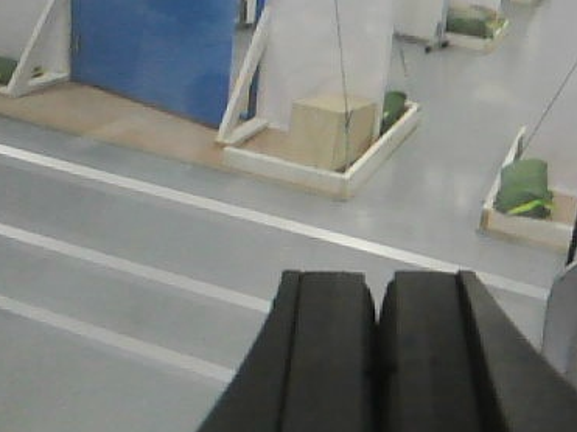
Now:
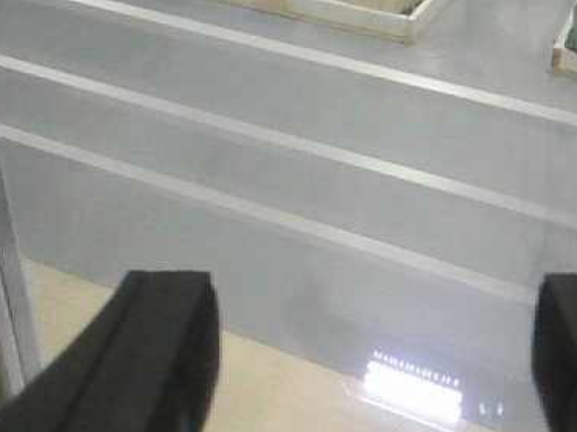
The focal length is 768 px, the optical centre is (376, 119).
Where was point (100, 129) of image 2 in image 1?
[35, 282]
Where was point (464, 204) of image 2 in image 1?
hidden
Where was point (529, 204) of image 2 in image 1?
hidden
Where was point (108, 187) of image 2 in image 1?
[35, 341]
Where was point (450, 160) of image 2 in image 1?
hidden
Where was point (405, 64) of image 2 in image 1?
[332, 226]
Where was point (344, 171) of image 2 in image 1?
hidden
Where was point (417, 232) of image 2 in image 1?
hidden
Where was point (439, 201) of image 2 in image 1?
hidden
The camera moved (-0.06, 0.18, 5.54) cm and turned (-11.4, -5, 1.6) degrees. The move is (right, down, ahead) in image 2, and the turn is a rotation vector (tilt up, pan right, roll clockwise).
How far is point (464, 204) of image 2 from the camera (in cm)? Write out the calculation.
In image 1: hidden, so can't triangulate
Depth ≈ 48.9 cm
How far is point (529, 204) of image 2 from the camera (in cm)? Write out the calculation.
In image 1: hidden, so can't triangulate
Depth ≈ 46.8 cm
